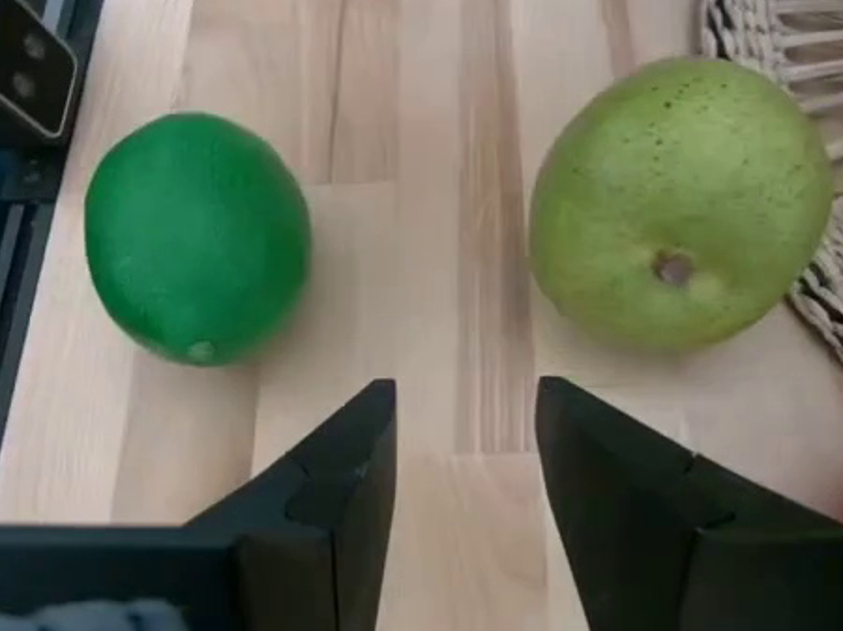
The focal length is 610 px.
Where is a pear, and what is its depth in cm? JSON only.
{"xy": [677, 201], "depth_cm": 14.4}
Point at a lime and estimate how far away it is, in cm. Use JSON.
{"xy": [199, 238], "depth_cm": 16.2}
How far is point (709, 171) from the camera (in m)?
0.141
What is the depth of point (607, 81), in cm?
23.4
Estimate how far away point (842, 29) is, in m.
0.227
